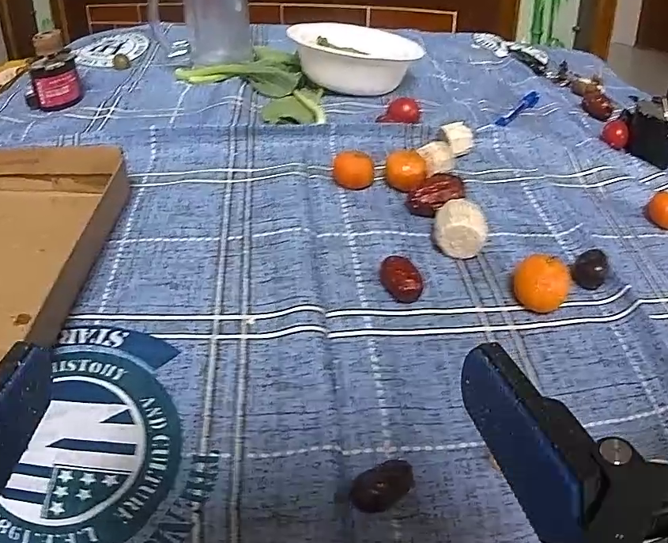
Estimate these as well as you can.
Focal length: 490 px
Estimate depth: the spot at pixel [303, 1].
The spot at pixel [303, 1] is at a depth of 96.9 centimetres.
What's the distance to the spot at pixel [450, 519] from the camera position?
The distance between the lens and the spot at pixel [450, 519] is 18.7 centimetres.
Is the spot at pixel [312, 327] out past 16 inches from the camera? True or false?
false
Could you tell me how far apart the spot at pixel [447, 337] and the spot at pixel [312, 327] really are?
In the real scene, the spot at pixel [447, 337] and the spot at pixel [312, 327] are separated by 7.5 centimetres, point to point.
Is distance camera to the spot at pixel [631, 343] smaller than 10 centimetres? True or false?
false
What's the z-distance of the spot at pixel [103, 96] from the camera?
Along the camera's viewing axis, the spot at pixel [103, 96] is 49.1 centimetres out.
